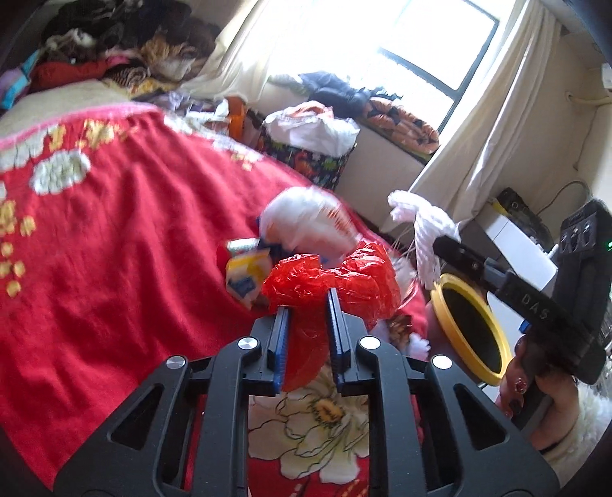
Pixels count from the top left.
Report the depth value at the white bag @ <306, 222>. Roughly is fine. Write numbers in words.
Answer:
Eighteen centimetres
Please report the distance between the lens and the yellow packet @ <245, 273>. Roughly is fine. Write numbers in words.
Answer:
Eighteen centimetres
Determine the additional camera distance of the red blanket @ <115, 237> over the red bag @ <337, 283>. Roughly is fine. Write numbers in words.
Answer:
Three centimetres
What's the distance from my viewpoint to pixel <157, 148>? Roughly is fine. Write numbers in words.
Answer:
Thirty-two centimetres
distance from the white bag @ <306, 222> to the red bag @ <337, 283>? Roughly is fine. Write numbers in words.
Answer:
Seven centimetres
